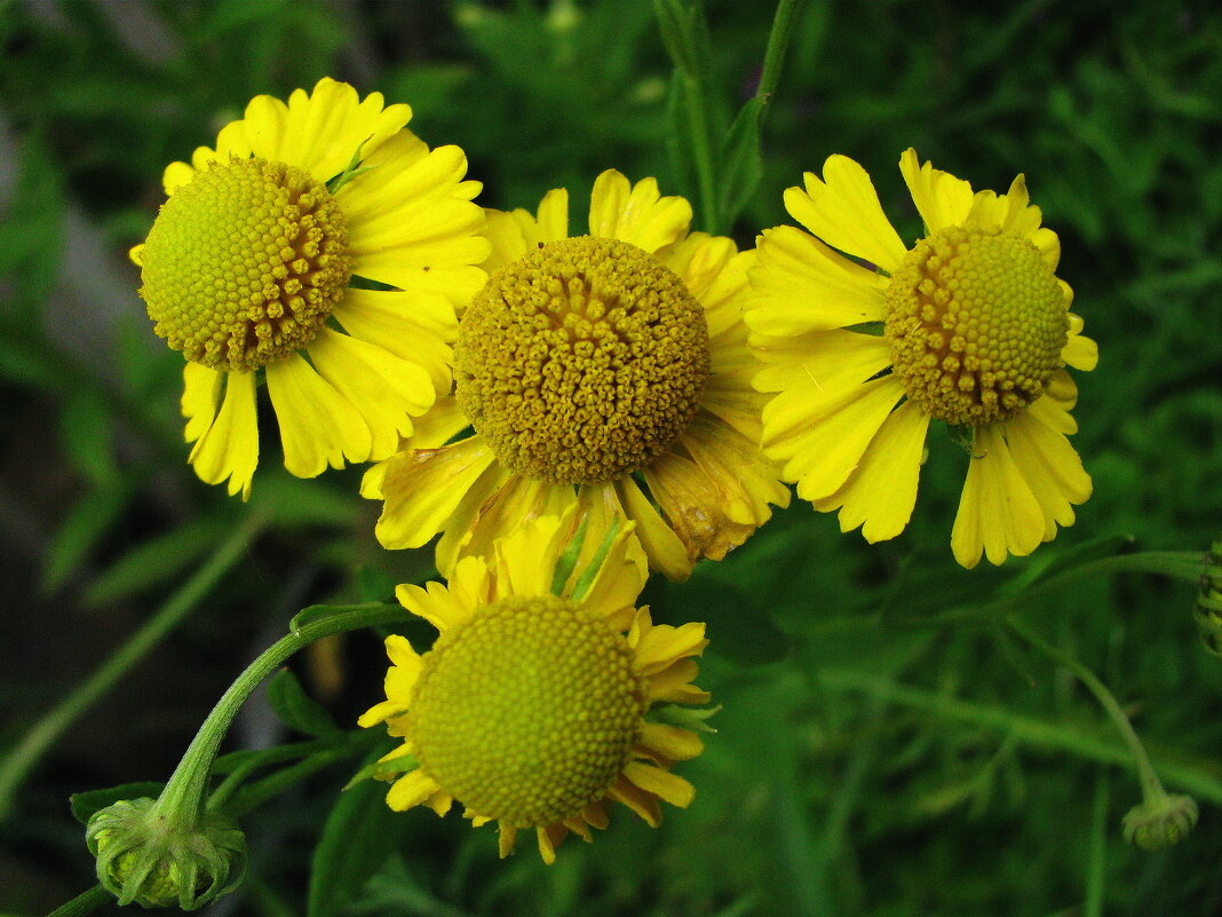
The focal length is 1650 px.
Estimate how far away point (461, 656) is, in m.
0.080
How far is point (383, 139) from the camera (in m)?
0.091
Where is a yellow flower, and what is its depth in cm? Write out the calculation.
Pixel: (304, 281)
Endpoints: (246, 497), (366, 96)
Size in pixels = √((366 - 246)² + (497 - 96)²) = 419 px
Actual size ≈ 2.3 cm
Distance = focal length · actual size / size in pixels = 1650 · 2.3 / 419 = 9.1 cm
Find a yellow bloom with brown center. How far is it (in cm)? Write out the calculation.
Pixel: (593, 392)
Endpoints: (438, 568), (729, 240)
Size in pixels = √((729 - 438)² + (568 - 240)²) = 438 px
Actual size ≈ 2.3 cm
Distance = focal length · actual size / size in pixels = 1650 · 2.3 / 438 = 8.7 cm
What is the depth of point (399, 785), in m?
0.082
